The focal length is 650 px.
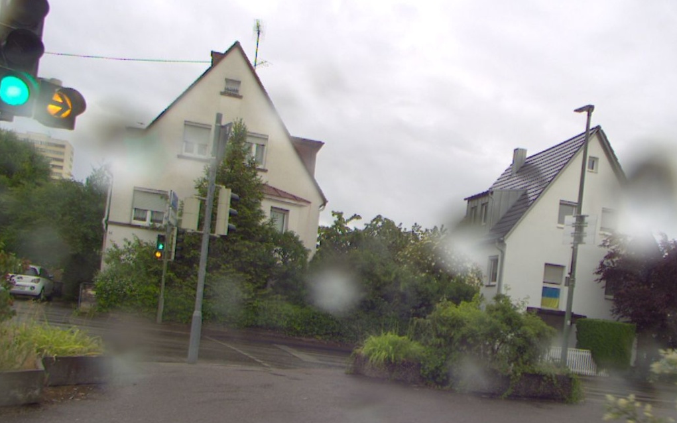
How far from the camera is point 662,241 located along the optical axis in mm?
30231

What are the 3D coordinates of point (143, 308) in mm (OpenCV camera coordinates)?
(-6738, 3278, 23124)

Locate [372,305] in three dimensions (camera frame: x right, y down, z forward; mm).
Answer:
(1334, 3476, 24807)

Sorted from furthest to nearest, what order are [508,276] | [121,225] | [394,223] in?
[394,223] > [508,276] > [121,225]

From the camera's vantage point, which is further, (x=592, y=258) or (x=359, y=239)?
(x=359, y=239)

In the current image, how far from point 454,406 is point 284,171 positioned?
19733 mm

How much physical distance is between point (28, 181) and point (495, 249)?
1037 inches

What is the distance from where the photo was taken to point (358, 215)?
3959 centimetres

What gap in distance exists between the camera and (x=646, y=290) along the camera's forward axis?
2689 centimetres

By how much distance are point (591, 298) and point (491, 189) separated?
6.97 metres

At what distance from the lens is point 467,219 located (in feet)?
115

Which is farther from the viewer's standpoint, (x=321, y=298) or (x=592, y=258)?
(x=592, y=258)

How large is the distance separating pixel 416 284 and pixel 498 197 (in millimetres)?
8797

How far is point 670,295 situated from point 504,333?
19657 millimetres

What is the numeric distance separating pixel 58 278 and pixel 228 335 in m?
16.7

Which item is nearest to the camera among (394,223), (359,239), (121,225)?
(121,225)

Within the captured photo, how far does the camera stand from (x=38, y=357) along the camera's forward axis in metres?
7.10

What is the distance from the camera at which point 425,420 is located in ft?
24.6

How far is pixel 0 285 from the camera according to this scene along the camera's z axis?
291 inches

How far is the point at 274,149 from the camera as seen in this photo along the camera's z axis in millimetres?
27826

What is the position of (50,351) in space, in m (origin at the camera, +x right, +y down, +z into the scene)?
(-3.17, 1.50, 7.37)

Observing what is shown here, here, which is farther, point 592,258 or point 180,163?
point 592,258

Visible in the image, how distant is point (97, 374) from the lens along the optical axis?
7604 millimetres
